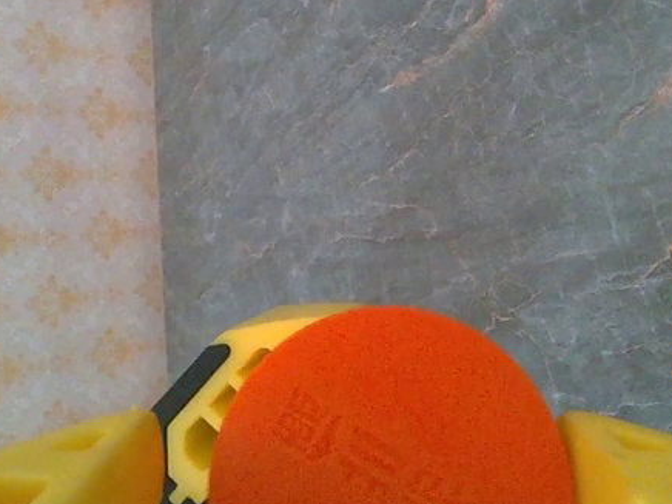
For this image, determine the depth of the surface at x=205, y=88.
about 581 millimetres
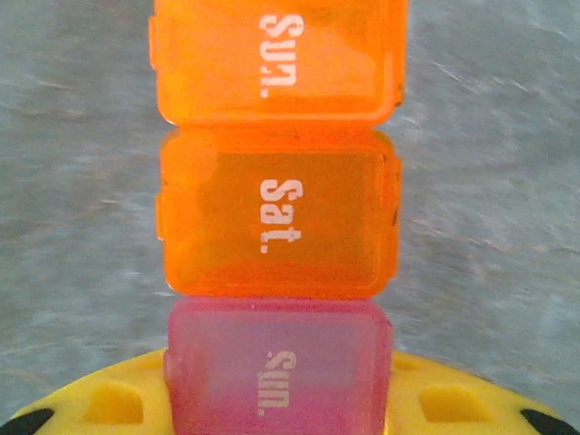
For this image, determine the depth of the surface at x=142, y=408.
about 67 millimetres
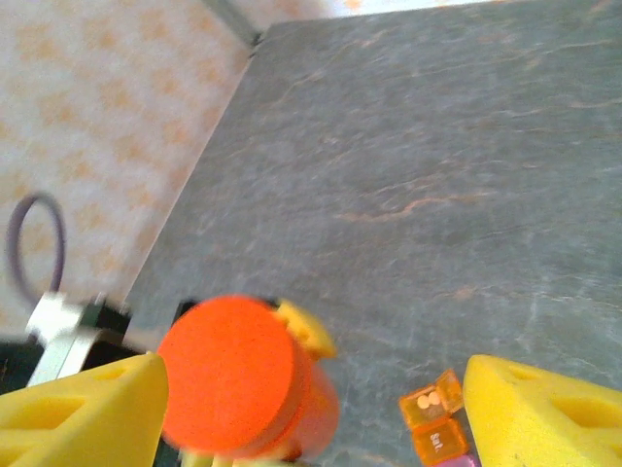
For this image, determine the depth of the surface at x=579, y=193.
about 339 millimetres
